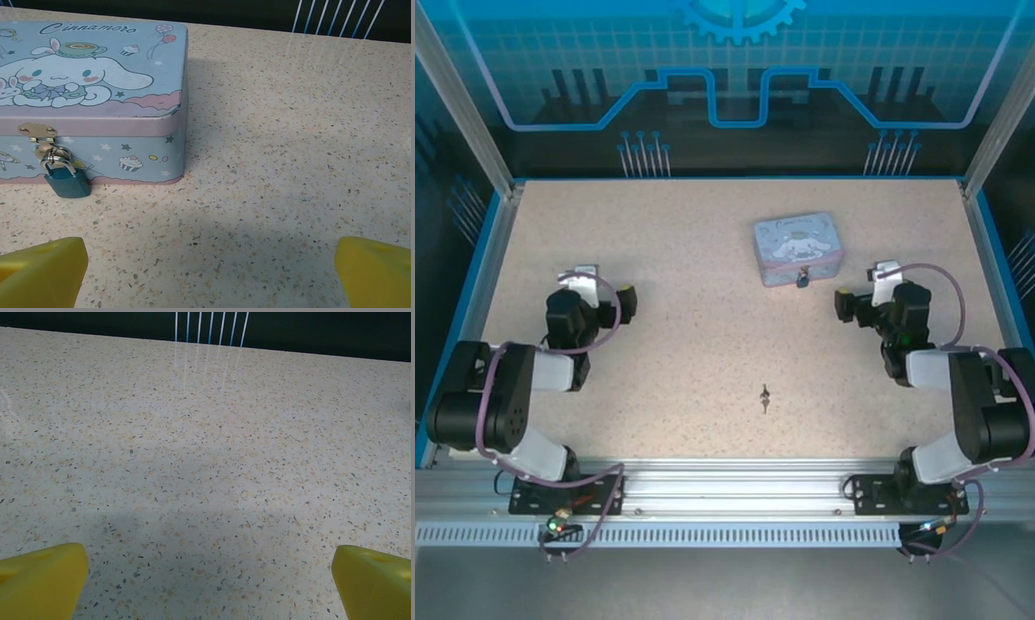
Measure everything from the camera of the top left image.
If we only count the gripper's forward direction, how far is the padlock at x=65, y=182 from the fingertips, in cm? around 8.4 cm
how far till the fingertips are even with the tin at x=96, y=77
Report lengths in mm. around 110 mm
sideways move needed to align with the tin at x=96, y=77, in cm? left: 7.7 cm
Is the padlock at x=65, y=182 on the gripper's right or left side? left
